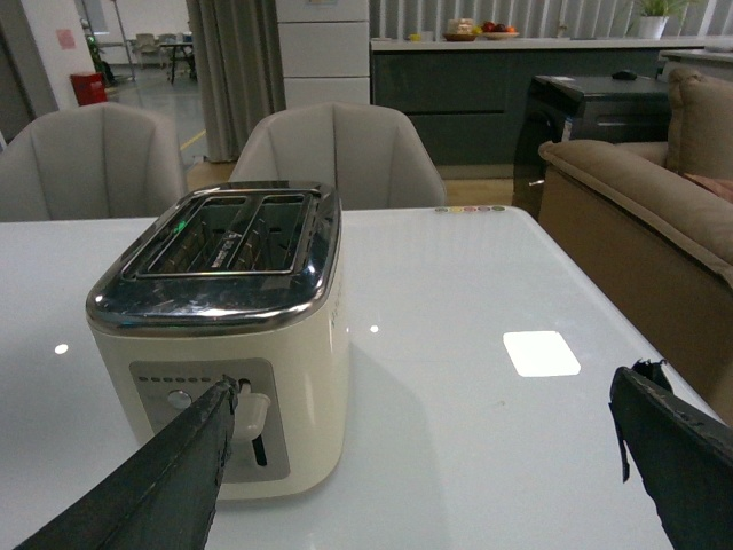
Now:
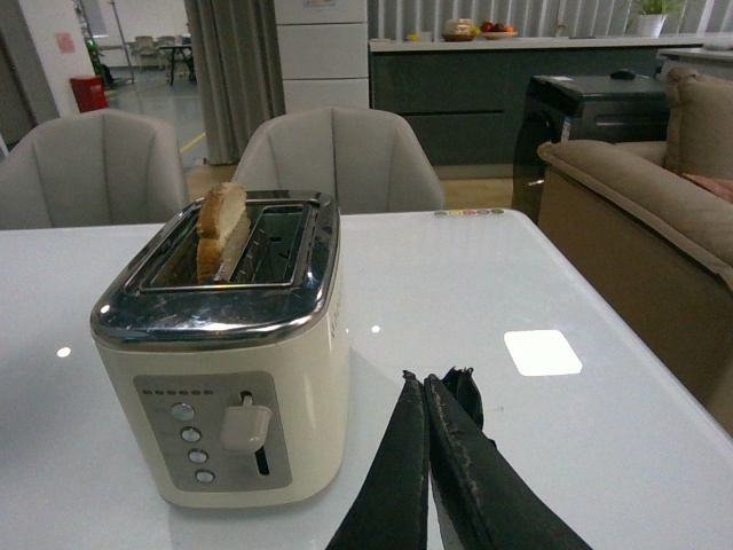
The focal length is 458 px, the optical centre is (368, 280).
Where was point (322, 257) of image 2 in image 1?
[323, 245]
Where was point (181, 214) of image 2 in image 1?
[179, 204]
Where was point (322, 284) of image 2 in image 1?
[322, 272]
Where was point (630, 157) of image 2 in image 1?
[631, 157]
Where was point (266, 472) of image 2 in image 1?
[263, 463]
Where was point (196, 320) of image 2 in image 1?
[194, 305]
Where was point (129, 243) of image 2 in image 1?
[128, 237]
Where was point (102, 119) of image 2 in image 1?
[102, 113]
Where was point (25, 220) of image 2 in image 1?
[23, 214]
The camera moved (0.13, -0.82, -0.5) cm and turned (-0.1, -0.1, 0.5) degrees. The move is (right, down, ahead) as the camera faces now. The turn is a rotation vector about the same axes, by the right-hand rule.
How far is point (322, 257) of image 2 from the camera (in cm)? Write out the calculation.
Match in image 1: (323, 245)
Lens distortion: small
With the camera's turn undone = (323, 245) rotated by (0.1, 0.1, -0.5) degrees = (323, 245)
Disparity in y = 245 - 257 = -12 px
Pixels from centre = 245 - 280 = -35 px
Depth = (focal length * move down - pixels from centre * move ahead) / disparity = (458 * (-0.82) - (-35) * (-0.5)) / (-12) = (-375.56 - 17.5) / (-12) = -393.06 / (-12) = 32.8 cm
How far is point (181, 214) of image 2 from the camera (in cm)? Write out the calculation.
Match in image 1: (179, 204)
Lens distortion: small
With the camera's turn undone = (179, 204) rotated by (0.1, 0.1, -0.5) degrees = (179, 205)
Disparity in y = 205 - 214 = -9 px, too small to triangulate
Depth by eye ≈ 40.9 cm
